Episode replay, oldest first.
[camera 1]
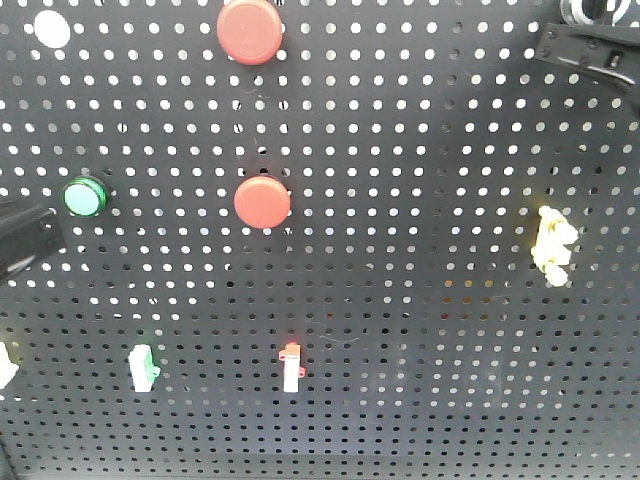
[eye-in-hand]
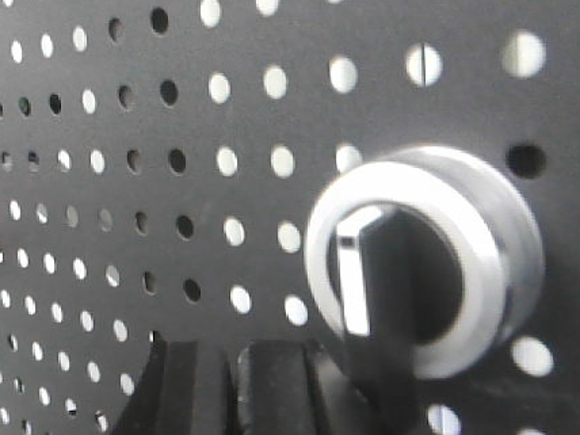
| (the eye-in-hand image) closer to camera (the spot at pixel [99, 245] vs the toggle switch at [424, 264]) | The toggle switch at [424, 264]. |
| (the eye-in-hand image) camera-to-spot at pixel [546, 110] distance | 11.9 cm. |
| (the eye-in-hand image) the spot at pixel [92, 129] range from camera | 18.8 cm. |
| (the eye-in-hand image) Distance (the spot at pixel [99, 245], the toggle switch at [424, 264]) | 10.8 cm. |
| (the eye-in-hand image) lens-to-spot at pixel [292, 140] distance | 14.6 cm. |
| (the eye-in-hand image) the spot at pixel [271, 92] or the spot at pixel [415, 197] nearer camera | The spot at pixel [415, 197]. |
